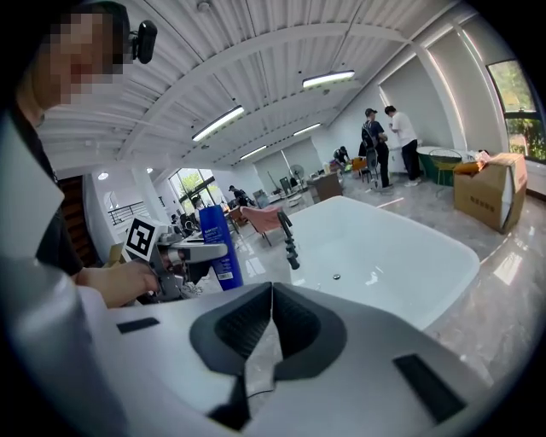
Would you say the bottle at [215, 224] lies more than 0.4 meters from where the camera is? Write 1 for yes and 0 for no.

0

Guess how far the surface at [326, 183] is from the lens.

2.25 meters

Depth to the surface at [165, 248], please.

0.19 meters

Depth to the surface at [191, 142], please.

2.67 meters

